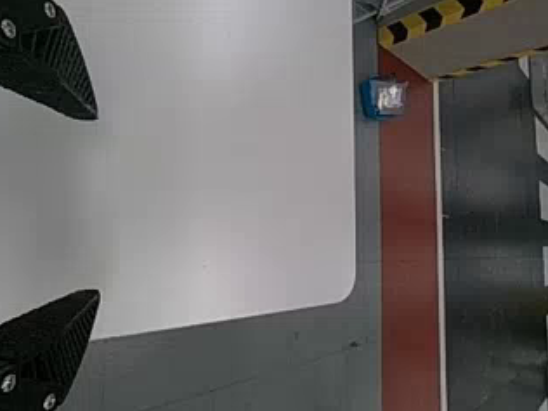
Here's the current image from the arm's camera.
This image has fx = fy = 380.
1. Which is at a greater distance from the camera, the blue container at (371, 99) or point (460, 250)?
Point (460, 250)
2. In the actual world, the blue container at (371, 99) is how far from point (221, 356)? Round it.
About 1.5 metres
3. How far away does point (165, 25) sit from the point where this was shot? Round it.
About 0.3 metres
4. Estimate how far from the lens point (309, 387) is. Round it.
About 1.7 metres
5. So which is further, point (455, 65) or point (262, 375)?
Point (455, 65)
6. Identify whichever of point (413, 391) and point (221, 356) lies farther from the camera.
Point (413, 391)
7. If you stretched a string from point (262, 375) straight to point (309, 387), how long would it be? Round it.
About 0.3 metres
